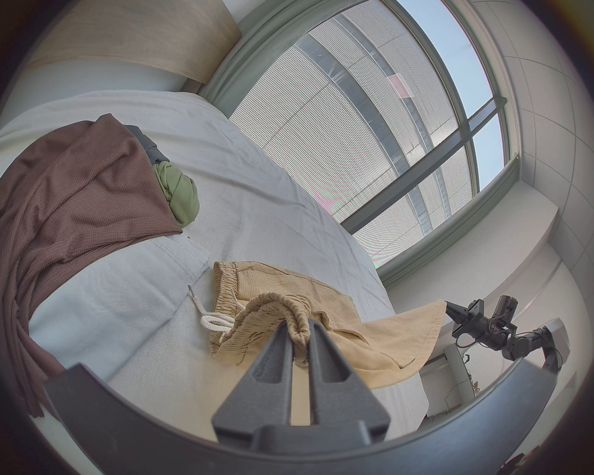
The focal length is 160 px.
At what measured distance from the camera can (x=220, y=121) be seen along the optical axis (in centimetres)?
68.5

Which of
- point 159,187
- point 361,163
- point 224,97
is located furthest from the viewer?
point 361,163

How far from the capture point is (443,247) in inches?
59.13

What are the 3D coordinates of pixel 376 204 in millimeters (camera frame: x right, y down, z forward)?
(723, -309, 1358)

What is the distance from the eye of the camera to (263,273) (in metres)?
0.298

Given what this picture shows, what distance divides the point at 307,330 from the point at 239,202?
15.57 inches

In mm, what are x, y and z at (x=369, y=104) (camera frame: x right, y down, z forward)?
(534, -993, 908)

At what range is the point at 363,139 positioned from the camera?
3.493 feet

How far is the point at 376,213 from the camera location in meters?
1.361

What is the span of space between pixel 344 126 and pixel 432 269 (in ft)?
6.128

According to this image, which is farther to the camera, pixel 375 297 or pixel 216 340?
pixel 375 297

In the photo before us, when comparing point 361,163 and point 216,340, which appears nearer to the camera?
point 216,340

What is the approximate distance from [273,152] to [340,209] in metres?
0.763

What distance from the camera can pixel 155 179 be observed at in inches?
7.22

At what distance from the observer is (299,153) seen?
1.110 meters

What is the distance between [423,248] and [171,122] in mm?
2203

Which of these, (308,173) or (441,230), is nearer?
(308,173)

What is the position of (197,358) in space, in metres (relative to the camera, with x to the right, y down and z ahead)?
(-0.120, 0.146, 0.145)

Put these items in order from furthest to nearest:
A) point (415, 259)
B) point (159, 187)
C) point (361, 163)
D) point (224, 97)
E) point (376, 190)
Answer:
point (415, 259)
point (376, 190)
point (361, 163)
point (224, 97)
point (159, 187)

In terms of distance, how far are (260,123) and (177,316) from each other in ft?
3.920

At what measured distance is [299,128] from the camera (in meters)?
0.997

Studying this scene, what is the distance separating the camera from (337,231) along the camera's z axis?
1080mm

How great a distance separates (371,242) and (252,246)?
1.530 meters
